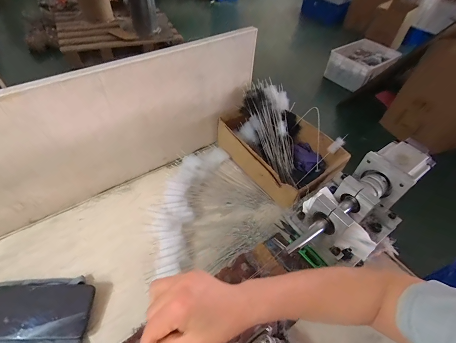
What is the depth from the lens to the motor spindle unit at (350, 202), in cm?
44.4
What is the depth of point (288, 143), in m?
0.54
